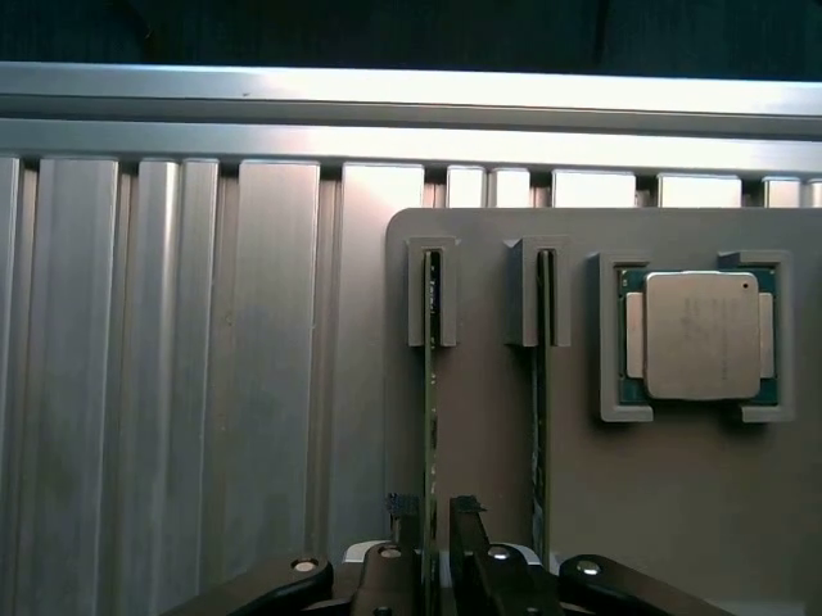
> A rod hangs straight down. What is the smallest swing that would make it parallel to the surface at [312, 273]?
90°
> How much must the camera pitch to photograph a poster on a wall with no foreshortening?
87°
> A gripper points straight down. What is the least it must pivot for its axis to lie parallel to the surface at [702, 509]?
88°
